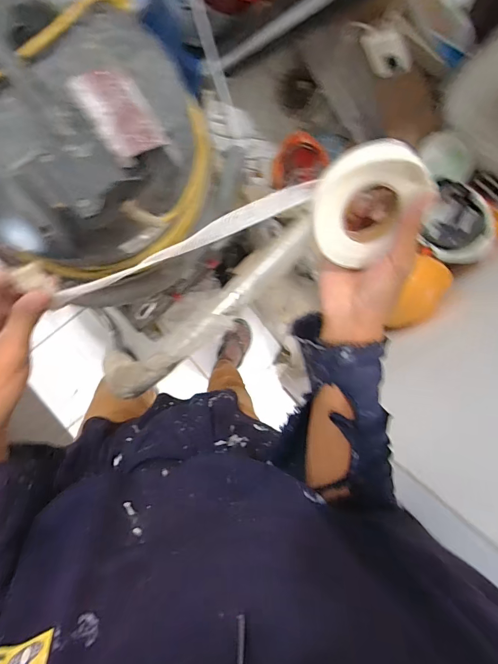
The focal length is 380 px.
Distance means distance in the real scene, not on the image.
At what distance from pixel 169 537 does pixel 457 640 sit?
192 mm

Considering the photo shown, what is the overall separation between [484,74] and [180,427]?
126.8cm

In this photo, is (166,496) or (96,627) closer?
(96,627)

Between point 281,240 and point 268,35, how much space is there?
31.73 inches

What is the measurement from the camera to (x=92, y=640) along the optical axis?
7.69 inches

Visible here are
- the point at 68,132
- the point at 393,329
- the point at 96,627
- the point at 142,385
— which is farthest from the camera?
the point at 393,329

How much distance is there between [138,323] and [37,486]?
0.961 m

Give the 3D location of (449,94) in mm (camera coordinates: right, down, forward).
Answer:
(608, -717, 1147)

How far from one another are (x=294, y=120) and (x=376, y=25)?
636 millimetres

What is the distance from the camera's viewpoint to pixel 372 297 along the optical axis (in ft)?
1.126

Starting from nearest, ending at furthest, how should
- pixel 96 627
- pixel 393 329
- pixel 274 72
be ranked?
pixel 96 627 → pixel 393 329 → pixel 274 72

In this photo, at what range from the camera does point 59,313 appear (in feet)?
4.634

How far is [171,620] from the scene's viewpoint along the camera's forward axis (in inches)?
7.95

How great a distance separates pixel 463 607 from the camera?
0.227 meters

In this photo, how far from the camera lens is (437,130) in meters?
1.213

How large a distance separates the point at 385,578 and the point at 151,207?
51.1cm

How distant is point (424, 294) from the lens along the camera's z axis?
1017 millimetres

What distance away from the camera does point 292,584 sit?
9.38 inches

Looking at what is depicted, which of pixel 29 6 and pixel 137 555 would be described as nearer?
pixel 137 555

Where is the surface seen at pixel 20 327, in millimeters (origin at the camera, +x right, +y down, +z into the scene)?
(-192, -4, 320)

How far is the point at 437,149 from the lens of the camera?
4.065 feet

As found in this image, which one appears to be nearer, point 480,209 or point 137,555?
point 137,555

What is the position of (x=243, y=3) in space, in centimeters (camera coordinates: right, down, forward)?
(-1.4, -90.4, 104.6)
